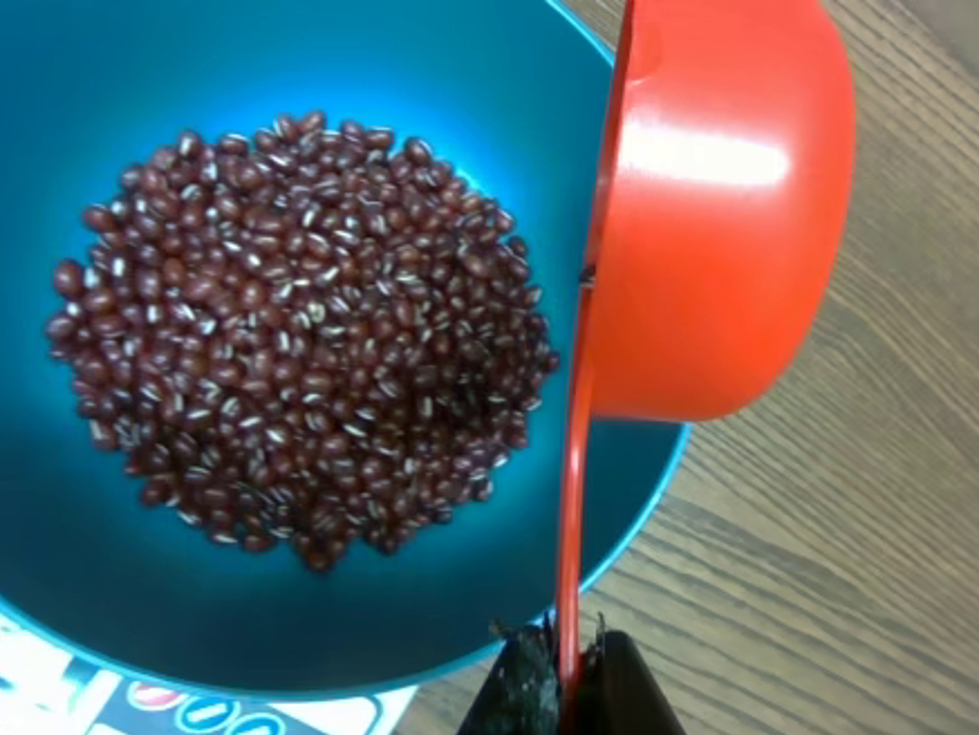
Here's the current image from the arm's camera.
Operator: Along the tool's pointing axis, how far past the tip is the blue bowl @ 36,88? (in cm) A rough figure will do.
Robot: around 10 centimetres
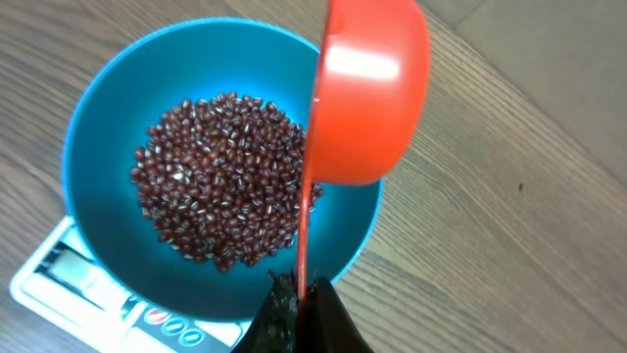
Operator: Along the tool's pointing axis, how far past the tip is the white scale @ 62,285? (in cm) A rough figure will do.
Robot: around 9 centimetres
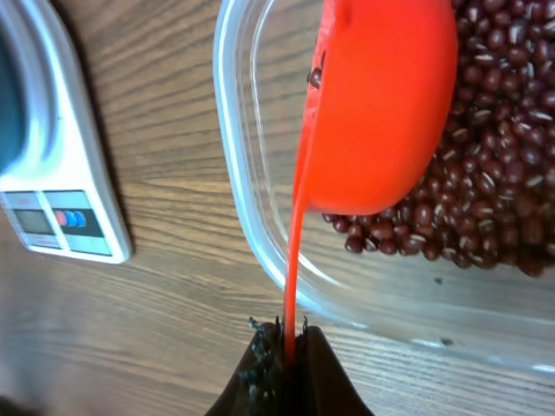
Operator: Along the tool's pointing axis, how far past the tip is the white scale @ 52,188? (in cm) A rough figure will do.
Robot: around 19 centimetres
